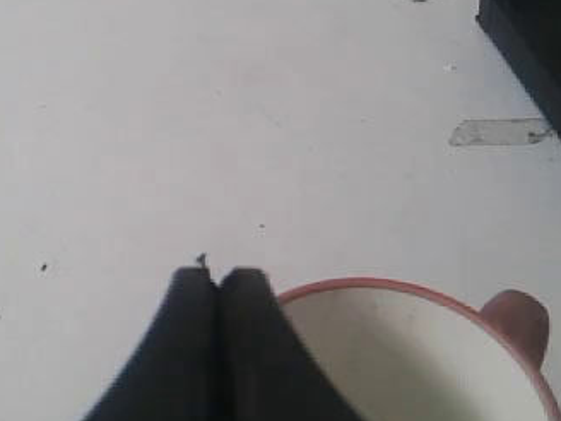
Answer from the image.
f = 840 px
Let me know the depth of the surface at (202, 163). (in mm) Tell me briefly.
The surface at (202, 163) is at a depth of 411 millimetres.
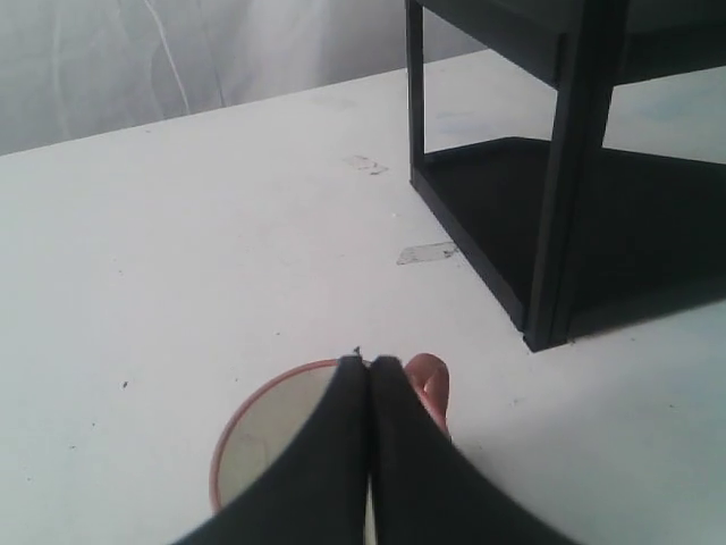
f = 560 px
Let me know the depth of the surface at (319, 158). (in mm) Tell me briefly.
The surface at (319, 158) is at a depth of 593 millimetres.
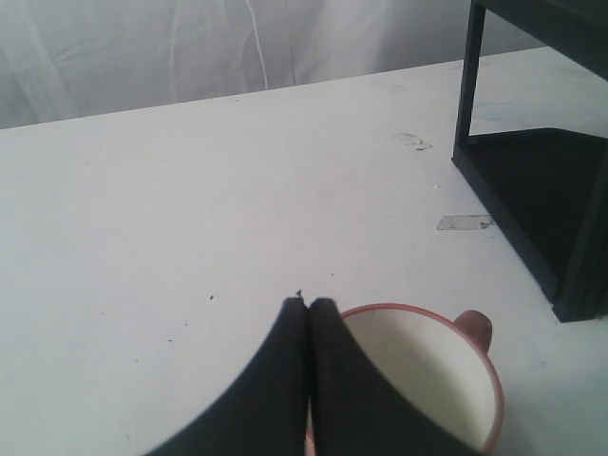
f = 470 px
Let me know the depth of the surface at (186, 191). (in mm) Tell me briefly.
The surface at (186, 191) is at a depth of 505 millimetres.
